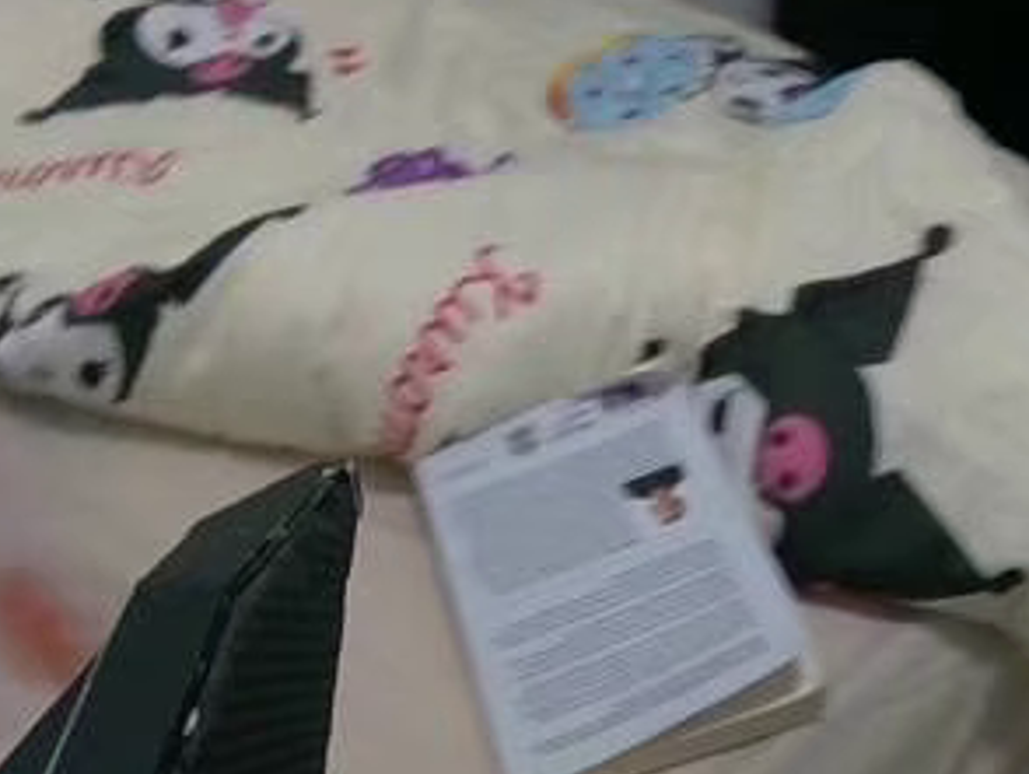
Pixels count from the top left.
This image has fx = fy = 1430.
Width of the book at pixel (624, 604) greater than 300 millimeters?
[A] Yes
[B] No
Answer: [B]
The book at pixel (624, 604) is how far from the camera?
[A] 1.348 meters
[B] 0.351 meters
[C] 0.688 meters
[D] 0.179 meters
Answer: [C]
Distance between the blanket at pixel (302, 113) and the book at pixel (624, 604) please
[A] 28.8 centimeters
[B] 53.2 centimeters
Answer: [B]
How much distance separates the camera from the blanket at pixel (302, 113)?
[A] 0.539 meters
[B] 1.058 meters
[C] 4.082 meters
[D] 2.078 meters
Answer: [B]
